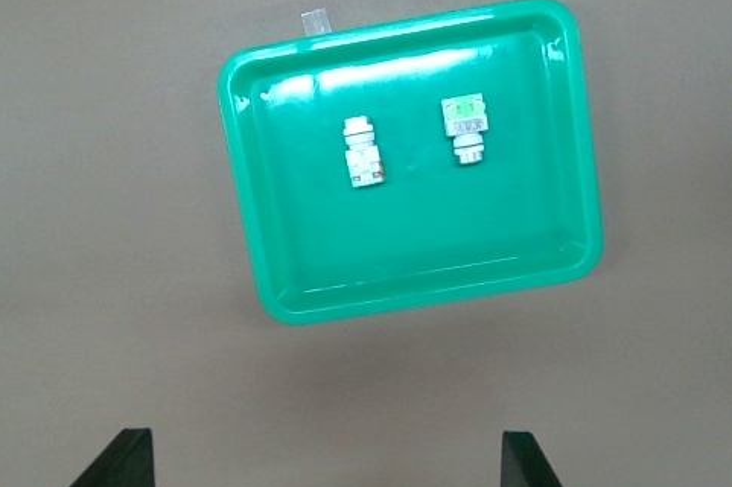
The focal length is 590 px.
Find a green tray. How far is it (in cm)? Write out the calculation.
Pixel: (442, 233)
Edges: (239, 192), (590, 133)
Span in pixels = √((590 − 239)² + (192 − 133)²) = 356 px
True span ≈ 32.9 cm
Depth = focal length × true span ÷ span in pixels = 590 × 32.9 ÷ 356 = 54.5 cm
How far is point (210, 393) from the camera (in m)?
0.612
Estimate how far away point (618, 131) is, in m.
0.569
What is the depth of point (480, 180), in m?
0.577
